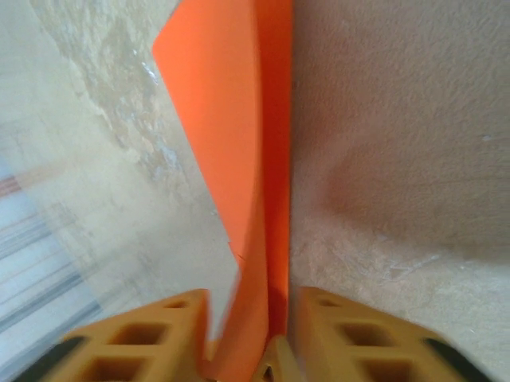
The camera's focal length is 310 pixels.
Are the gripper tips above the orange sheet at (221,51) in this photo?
no
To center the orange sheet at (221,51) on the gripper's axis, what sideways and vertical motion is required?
1 cm to the left; 7 cm up
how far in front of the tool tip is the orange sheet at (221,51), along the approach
5 cm
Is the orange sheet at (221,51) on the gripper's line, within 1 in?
no
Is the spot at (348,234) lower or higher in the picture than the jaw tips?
higher
